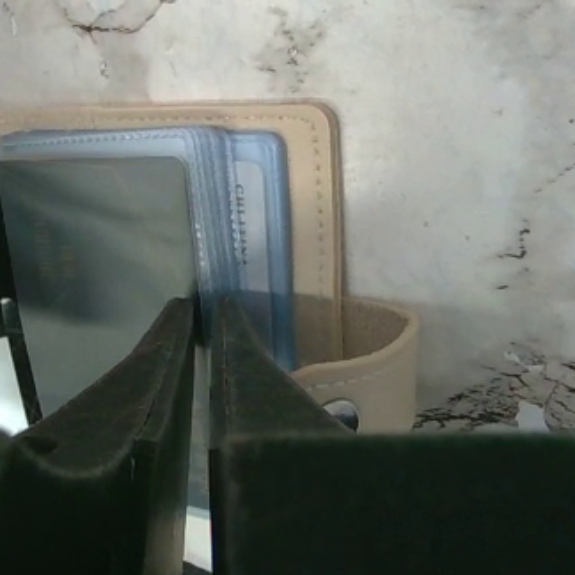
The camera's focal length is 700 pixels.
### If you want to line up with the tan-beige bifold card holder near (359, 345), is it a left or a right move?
Right

